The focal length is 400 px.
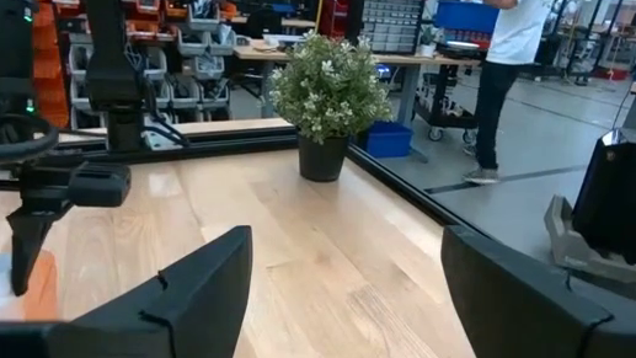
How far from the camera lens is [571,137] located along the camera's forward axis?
4544 mm

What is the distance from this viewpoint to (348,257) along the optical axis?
1.582 ft

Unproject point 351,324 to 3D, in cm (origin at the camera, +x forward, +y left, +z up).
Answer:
(38.3, -3.2, -13.9)

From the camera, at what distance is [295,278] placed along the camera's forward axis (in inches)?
17.13

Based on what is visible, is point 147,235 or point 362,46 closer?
point 147,235

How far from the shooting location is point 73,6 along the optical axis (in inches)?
85.63

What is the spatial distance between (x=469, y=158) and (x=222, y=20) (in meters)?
2.541

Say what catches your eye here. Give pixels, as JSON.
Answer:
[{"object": "person", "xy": [516, 36]}]

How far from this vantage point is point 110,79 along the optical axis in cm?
54.4

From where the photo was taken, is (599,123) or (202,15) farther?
(599,123)

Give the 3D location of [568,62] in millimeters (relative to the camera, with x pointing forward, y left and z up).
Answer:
(5374, -3384, 1580)

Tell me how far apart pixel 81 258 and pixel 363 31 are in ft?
9.624

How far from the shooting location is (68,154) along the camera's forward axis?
594 millimetres

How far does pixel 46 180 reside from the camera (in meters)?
0.273

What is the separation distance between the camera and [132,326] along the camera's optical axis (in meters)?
0.055

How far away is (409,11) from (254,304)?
10.499ft

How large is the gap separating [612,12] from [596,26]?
0.690ft

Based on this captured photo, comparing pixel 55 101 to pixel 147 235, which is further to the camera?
pixel 55 101
